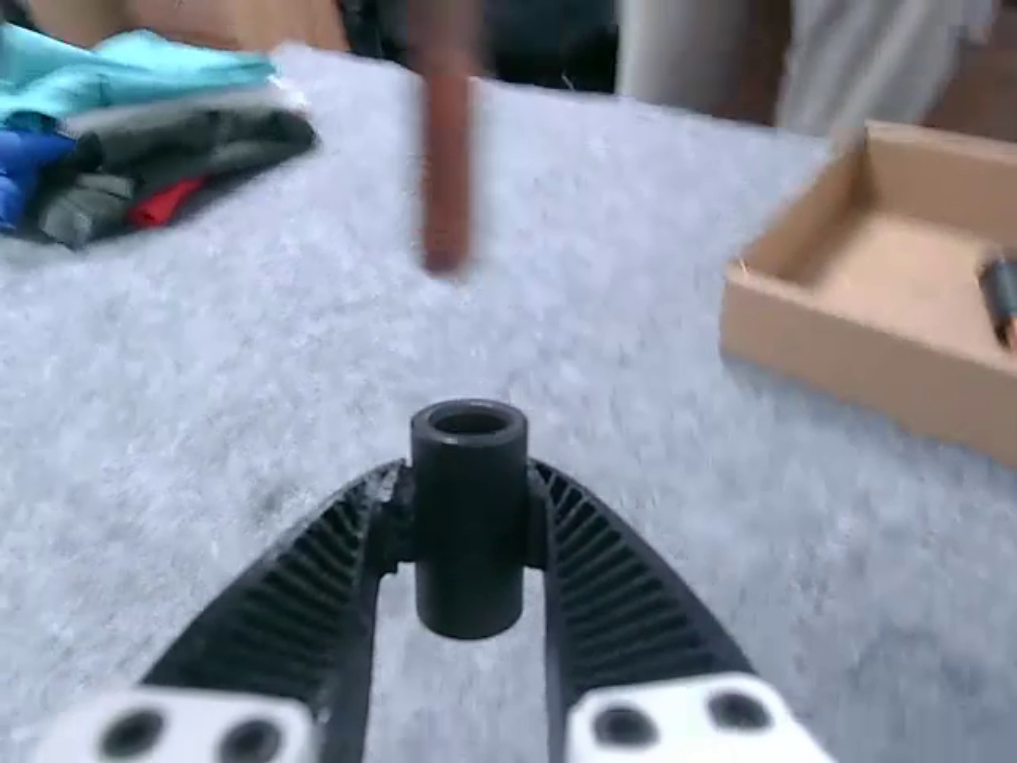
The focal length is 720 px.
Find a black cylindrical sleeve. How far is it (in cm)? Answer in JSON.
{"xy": [469, 549], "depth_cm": 11.2}
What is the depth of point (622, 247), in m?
0.38
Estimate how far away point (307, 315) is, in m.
0.36
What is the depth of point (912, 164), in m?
0.35
